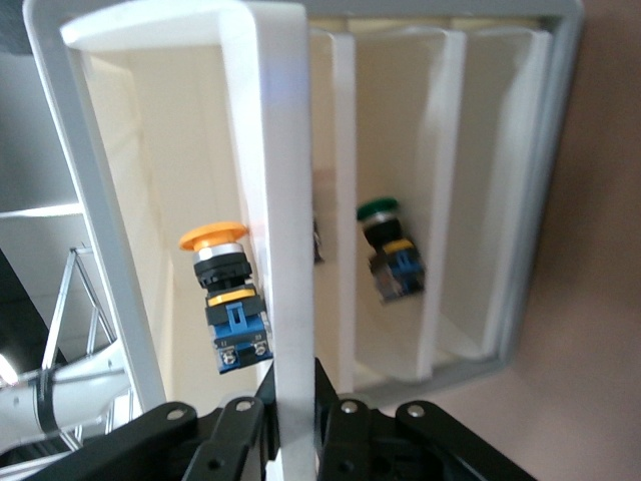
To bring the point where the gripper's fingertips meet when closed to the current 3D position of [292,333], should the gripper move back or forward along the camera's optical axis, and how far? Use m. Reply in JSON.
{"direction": "back", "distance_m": 0.050}

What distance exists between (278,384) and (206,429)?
0.078 feet

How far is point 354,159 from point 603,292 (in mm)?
183

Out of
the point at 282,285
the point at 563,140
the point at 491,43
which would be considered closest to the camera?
the point at 282,285

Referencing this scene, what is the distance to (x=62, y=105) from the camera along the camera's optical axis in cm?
16.0

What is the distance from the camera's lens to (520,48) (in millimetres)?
241

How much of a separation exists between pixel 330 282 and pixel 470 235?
133mm

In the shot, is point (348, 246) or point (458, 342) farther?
point (458, 342)

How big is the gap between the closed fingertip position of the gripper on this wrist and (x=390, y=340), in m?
0.188

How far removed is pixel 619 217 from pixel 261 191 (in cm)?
23.4

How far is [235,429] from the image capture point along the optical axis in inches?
4.19

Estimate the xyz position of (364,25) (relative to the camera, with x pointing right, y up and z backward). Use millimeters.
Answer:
(21, 115, -202)

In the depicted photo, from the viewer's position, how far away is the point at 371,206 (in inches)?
11.93

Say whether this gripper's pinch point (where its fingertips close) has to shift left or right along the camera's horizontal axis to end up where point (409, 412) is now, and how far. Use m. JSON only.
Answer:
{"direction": "right", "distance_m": 0.035}

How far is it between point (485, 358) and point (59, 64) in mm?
349

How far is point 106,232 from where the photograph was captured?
18.4 centimetres

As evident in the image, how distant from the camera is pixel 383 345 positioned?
337 mm

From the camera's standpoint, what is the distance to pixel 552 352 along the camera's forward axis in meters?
0.293

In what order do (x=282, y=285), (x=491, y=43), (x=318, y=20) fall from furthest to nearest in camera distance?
(x=491, y=43) > (x=318, y=20) > (x=282, y=285)

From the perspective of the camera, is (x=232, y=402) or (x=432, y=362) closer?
(x=232, y=402)

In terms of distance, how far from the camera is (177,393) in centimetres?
27.3

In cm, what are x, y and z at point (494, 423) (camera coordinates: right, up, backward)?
(16.4, -17.1, -37.0)

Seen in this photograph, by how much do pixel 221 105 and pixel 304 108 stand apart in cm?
27.1

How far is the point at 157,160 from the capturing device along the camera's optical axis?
33.5 cm

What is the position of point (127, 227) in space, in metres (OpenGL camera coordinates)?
(-0.100, 0.009, -0.197)

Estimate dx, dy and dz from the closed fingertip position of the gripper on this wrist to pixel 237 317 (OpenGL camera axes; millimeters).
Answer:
(-28, 30, -10)

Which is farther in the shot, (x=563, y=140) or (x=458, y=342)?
(x=458, y=342)
